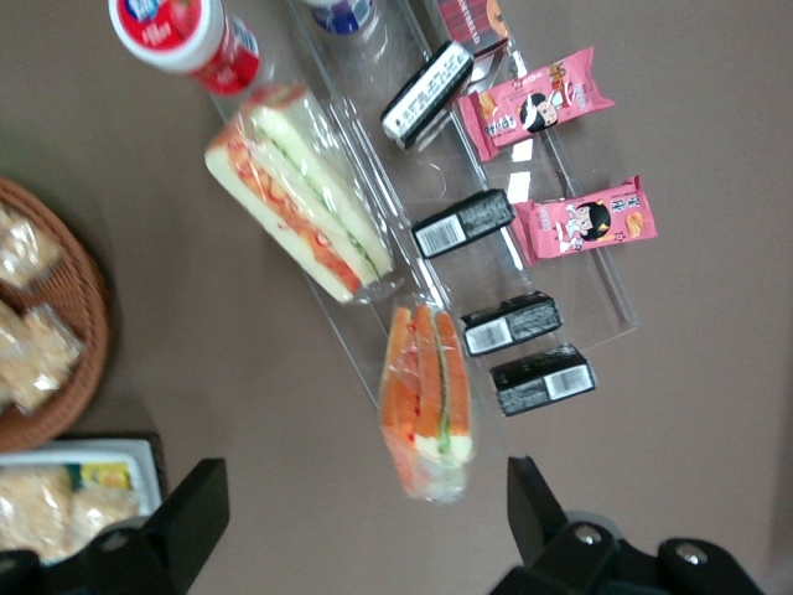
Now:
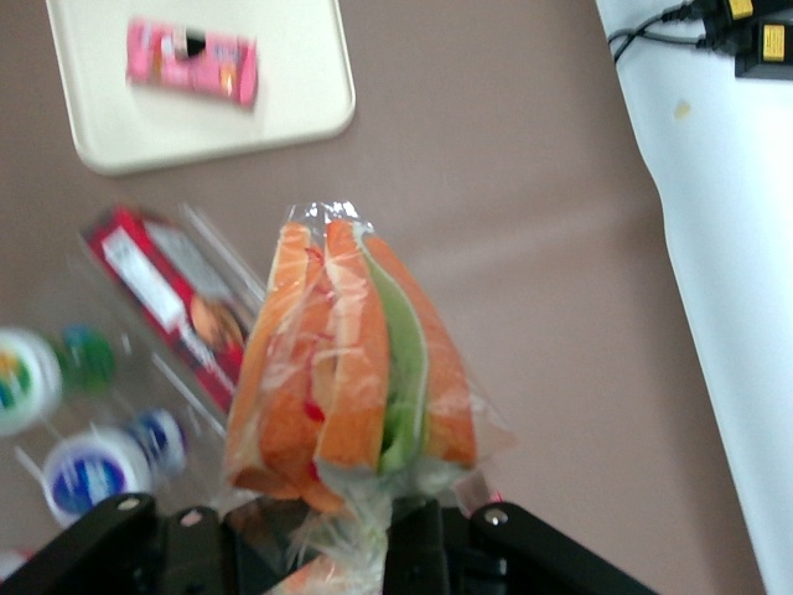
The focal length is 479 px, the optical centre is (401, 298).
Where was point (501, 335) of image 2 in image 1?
[676, 43]
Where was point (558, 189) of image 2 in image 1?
out of view
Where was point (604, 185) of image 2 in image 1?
out of view
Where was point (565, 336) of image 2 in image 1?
[742, 63]
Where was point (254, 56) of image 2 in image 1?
out of view
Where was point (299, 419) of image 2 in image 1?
moved
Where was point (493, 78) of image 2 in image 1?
out of view
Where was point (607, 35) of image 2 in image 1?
out of view
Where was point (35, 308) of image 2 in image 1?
out of view
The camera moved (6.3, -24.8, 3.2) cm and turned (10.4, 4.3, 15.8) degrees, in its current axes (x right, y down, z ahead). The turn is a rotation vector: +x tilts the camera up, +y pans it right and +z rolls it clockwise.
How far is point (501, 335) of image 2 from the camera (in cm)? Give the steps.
Match in image 1: (676, 43)
Lens distortion: small
With the camera's turn undone = (676, 43) rotated by (-10.4, -4.3, -15.8) degrees = (552, 100)
Shift in y = 100 - 335 = -235 px
Pixels from centre = 100 - 298 = -198 px
Depth = (focal length * move down - pixels from centre * move ahead) / shift = (479 * (-24.8) - (-198) * 3.2) / (-235) = (-11879.2 - (-633.6)) / (-235) = -11245.6 / (-235) = 47.9 cm
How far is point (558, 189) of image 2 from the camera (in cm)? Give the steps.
Match in image 1: out of view, so can't triangulate
Estimated depth ~ 47.6 cm
